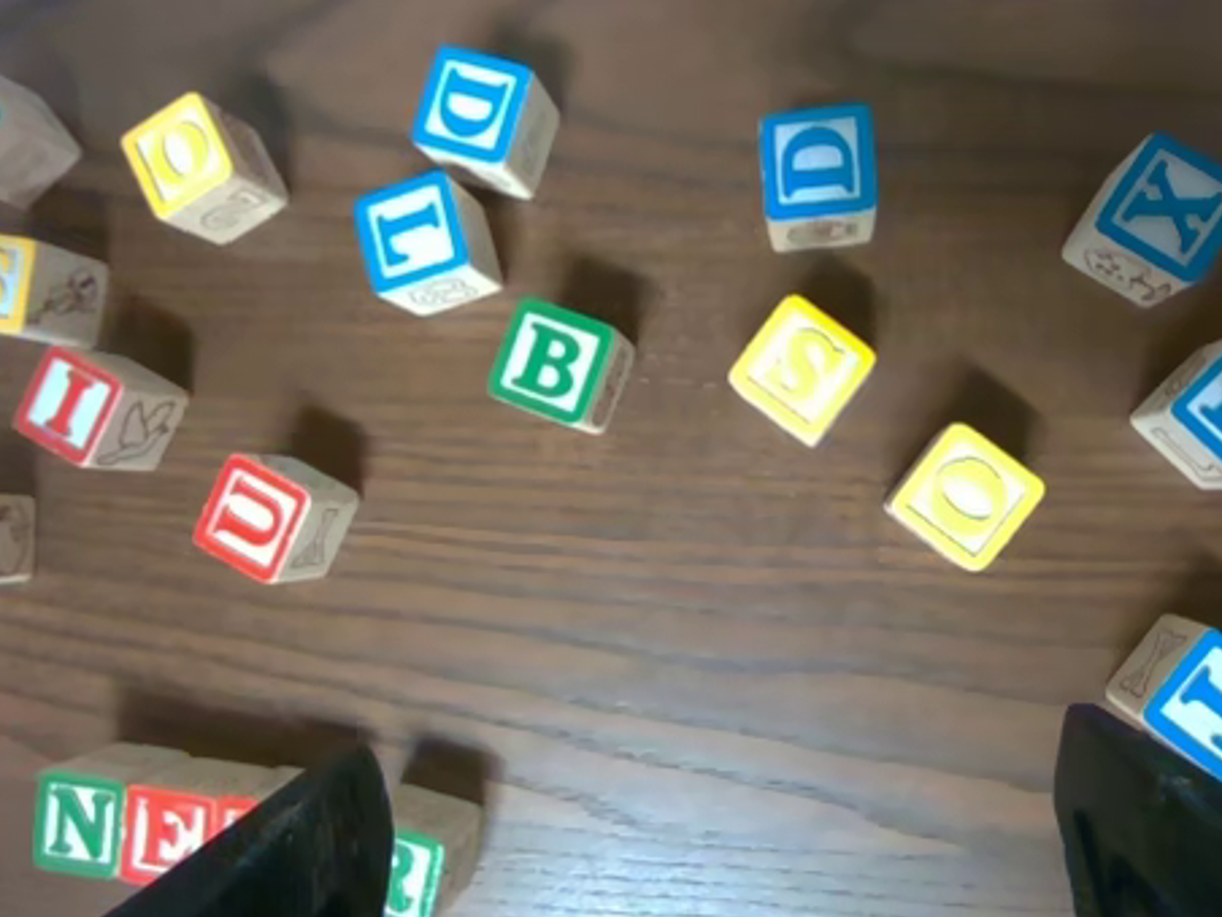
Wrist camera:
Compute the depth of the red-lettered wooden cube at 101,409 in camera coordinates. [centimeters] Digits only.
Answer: 27
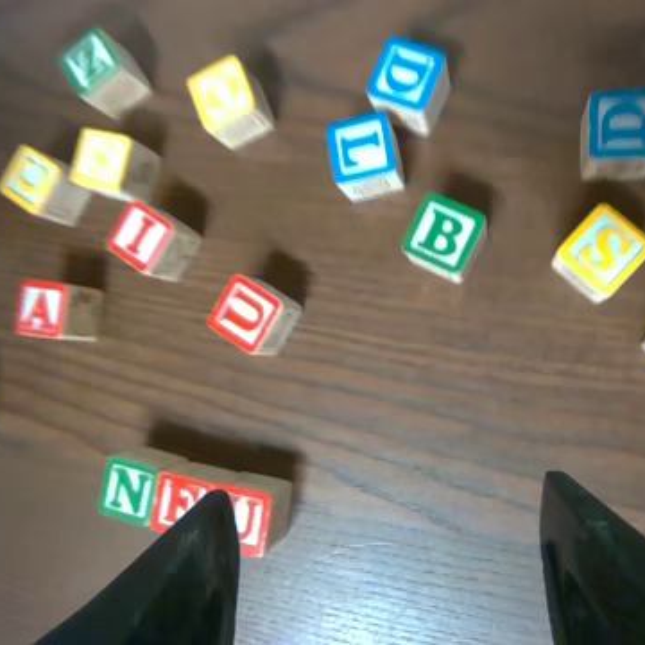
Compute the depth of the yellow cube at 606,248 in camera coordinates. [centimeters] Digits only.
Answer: 25
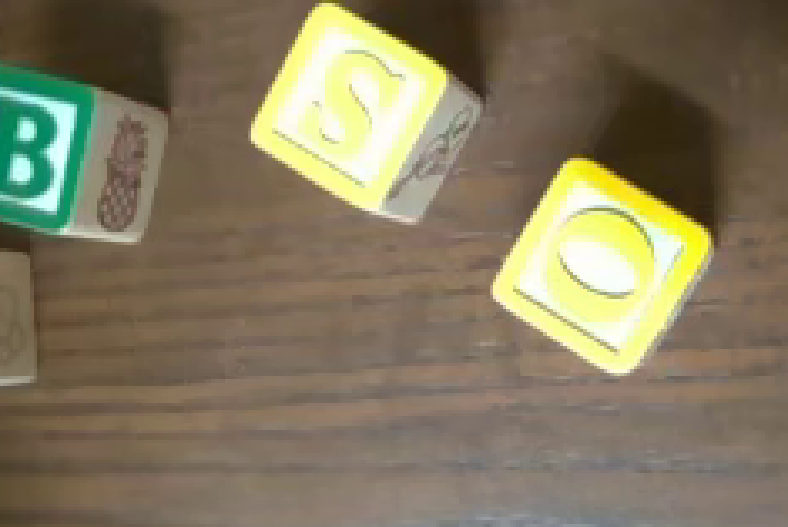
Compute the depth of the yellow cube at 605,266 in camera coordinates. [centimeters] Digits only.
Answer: 19
